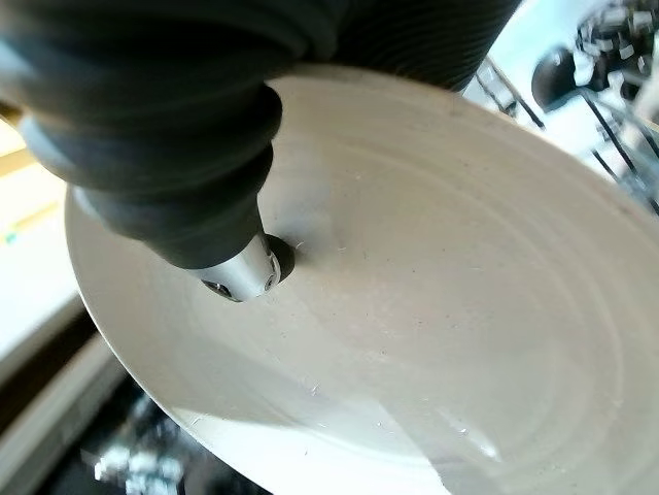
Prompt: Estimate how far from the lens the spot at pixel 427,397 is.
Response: 5.0 inches

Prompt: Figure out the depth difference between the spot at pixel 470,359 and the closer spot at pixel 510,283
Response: 0.9 inches

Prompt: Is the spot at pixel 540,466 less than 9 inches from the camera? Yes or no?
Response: yes

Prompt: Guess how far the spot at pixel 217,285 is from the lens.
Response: 3.5 inches

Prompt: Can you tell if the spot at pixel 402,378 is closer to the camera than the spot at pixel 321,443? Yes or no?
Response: yes

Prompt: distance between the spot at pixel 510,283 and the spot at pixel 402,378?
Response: 2.5 inches

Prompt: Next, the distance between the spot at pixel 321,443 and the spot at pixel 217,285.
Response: 4.2 inches

